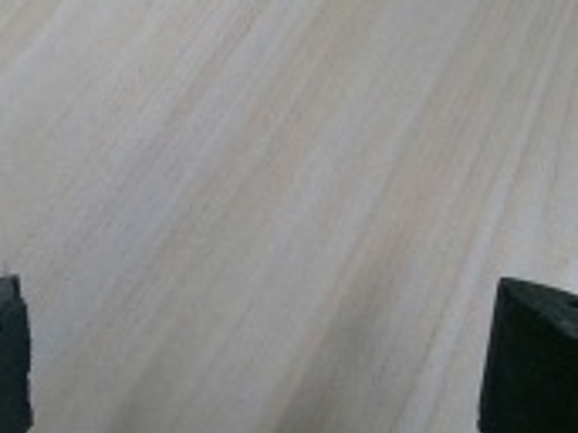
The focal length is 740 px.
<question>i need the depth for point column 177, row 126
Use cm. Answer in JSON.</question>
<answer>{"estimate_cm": 15.4}</answer>
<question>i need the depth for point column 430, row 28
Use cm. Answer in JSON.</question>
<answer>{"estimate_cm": 17.3}</answer>
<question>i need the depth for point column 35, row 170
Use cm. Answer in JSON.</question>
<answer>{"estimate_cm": 14.5}</answer>
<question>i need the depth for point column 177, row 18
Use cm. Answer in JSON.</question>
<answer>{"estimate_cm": 16.5}</answer>
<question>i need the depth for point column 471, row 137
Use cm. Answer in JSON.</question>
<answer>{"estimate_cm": 16.3}</answer>
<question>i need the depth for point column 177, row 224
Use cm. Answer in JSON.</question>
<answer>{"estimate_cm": 14.5}</answer>
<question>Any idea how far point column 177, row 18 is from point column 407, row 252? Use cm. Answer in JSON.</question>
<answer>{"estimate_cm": 7.2}</answer>
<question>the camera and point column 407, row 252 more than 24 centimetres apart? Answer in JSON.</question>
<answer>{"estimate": false}</answer>
